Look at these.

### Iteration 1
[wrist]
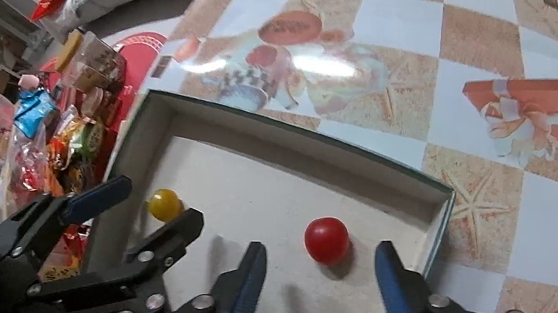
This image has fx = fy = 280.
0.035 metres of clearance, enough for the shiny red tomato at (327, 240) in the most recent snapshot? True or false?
true

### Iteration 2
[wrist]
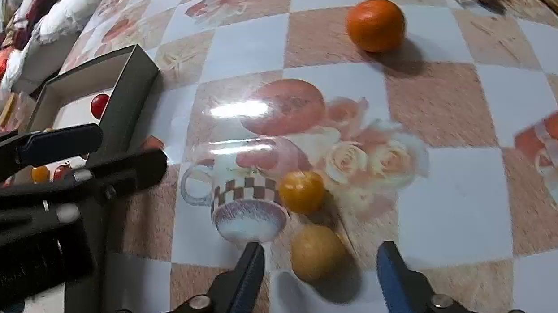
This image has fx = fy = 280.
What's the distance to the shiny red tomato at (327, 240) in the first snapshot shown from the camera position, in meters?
0.129 metres
